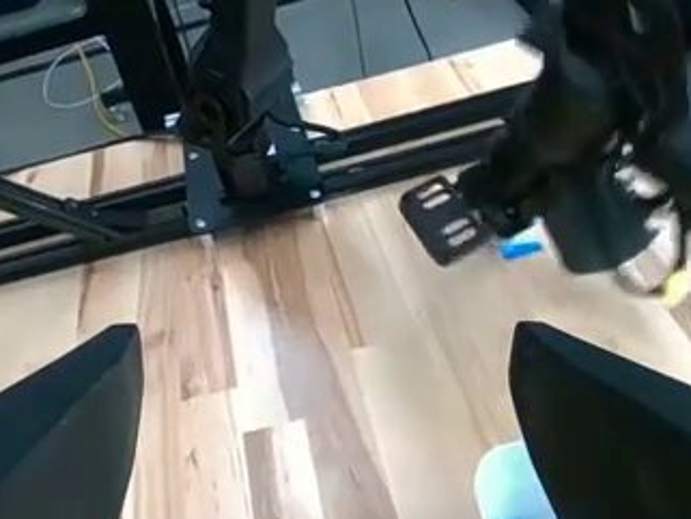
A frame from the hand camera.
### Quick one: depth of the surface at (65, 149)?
231.1 cm.

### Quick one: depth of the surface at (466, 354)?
51.4 cm.

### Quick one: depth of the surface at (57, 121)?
245.7 cm.

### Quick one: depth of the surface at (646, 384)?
8.7 cm.

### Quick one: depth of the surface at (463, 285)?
55.8 cm.

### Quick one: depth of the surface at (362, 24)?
258.5 cm.

